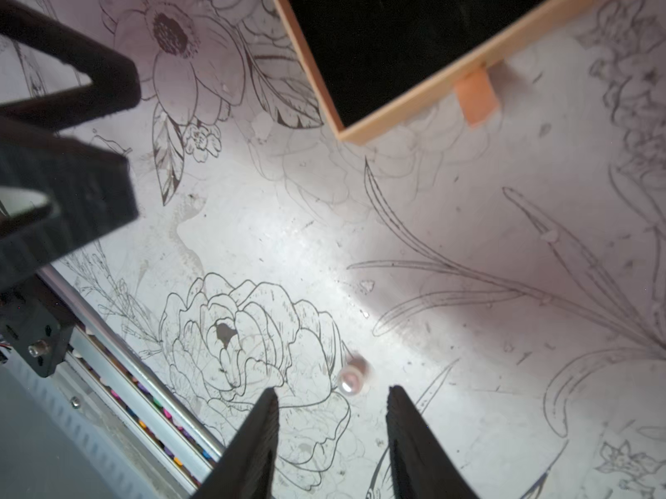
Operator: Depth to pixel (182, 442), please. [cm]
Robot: 20.9 cm
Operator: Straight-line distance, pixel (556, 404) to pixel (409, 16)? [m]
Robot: 0.153 m
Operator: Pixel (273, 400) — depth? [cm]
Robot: 9.0 cm
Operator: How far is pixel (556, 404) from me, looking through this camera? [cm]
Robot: 12.1 cm
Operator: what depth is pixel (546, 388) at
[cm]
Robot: 12.1 cm
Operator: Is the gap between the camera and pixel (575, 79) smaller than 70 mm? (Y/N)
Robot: N
